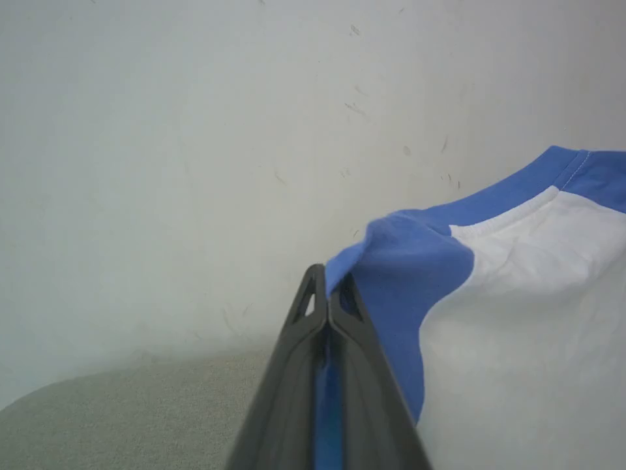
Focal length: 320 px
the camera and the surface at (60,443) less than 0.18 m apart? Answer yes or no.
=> No.
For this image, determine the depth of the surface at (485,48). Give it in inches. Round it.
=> ~17 in.
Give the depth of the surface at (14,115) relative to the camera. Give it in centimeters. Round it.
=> ~42 cm.
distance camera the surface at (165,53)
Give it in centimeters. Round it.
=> ~41 cm.
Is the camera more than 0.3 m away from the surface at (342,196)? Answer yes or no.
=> Yes.
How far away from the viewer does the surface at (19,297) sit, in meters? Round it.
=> ~0.52 m.
